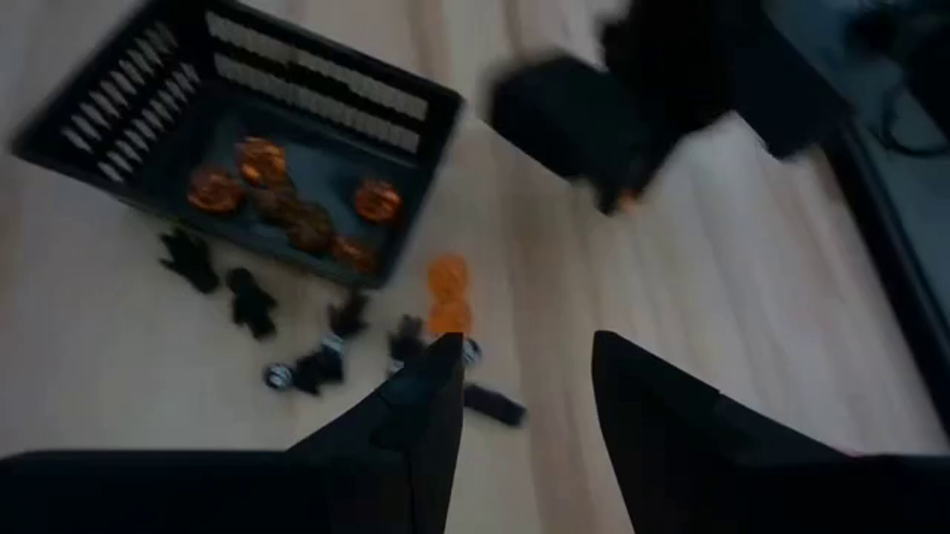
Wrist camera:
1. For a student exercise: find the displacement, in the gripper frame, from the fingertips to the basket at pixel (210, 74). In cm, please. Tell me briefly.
Looks like 15.9cm left, 6.4cm up and 18.6cm forward.
